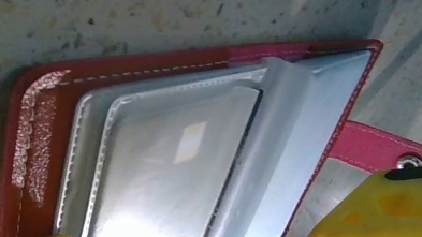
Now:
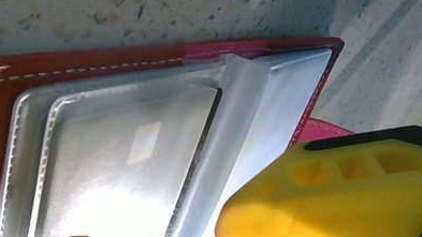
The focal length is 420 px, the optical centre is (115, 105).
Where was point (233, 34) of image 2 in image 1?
[290, 39]
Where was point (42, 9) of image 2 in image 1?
out of view
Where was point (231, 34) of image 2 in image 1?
[288, 39]
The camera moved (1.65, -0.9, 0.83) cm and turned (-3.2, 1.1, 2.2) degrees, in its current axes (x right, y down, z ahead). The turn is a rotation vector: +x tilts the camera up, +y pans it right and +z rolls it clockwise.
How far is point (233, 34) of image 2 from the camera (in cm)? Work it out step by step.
In image 1: (290, 39)
Lens distortion: small
With the camera's turn undone = (290, 39) rotated by (3.2, -1.1, -2.2) degrees = (279, 9)
Disparity in x = 279 - 233 = 46 px
Pixels from centre = 279 - 115 = 164 px
Depth = (focal length × move right - pixels from centre × move ahead) / disparity = (420 × 1.65 - 164 × 0.83) / 46 = (693 - 136.12) / 46 = 556.88 / 46 = 12.1 cm
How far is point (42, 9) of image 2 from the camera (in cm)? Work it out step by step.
In image 1: out of view, so can't triangulate
Depth ≈ 7.3 cm
